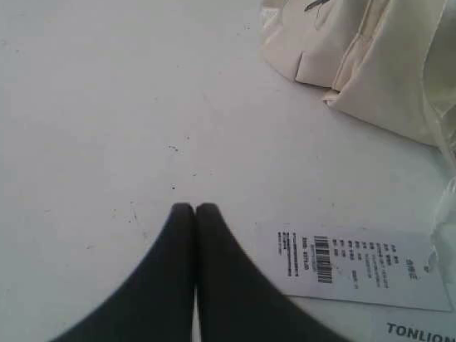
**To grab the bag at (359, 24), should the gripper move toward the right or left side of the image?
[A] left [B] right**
B

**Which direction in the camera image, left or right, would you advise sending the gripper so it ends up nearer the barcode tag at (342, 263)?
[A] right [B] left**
A

